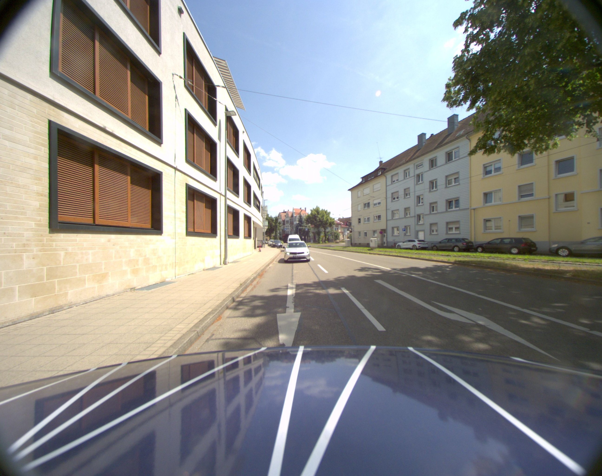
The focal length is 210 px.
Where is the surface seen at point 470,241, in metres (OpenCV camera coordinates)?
(17.06, 0.10, 21.47)

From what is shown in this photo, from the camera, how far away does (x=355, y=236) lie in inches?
1940

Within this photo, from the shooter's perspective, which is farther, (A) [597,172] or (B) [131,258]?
(A) [597,172]

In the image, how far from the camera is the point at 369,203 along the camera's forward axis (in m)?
47.0

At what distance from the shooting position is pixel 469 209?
81.7 ft

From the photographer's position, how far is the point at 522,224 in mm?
20632

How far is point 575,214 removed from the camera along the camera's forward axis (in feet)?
56.3

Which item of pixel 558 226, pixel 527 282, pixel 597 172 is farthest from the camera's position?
pixel 558 226

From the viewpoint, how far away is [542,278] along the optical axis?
23.2ft

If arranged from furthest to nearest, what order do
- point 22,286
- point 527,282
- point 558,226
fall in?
point 558,226 > point 527,282 > point 22,286

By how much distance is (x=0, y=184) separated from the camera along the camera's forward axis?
3423 millimetres

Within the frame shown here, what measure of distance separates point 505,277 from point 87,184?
41.9ft

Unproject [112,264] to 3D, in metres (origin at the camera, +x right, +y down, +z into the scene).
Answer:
(-4.76, 0.61, 5.30)

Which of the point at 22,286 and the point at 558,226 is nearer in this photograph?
the point at 22,286

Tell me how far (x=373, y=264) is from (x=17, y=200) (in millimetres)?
12828

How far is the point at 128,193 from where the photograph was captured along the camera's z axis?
6.09m

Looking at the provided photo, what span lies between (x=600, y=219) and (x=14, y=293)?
98.8 feet

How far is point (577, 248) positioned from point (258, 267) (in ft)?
68.3

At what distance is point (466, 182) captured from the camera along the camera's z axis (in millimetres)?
25150

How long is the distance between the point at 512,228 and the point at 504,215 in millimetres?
1514

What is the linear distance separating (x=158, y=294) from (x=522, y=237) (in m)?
29.0

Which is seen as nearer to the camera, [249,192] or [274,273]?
[274,273]

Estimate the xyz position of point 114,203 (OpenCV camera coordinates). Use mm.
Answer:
(-4932, -957, 5562)
